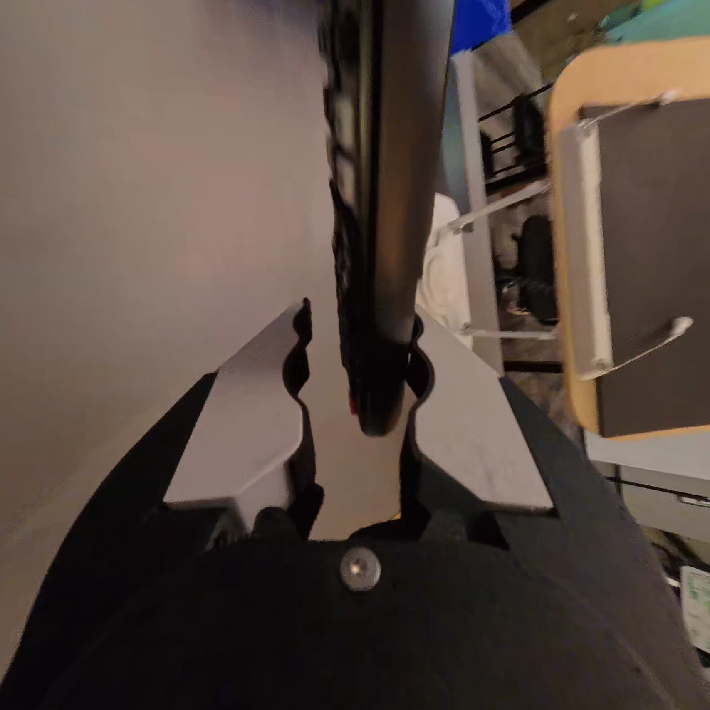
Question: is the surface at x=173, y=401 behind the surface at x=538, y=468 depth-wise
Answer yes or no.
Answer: Yes.

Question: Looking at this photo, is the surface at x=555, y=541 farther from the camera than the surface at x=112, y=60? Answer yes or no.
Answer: No.

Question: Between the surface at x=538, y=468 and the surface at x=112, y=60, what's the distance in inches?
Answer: Approx. 11.0 inches.

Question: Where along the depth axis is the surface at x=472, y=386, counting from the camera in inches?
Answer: Approx. 3.5 inches.

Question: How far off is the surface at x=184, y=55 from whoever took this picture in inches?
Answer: Approx. 8.2 inches.

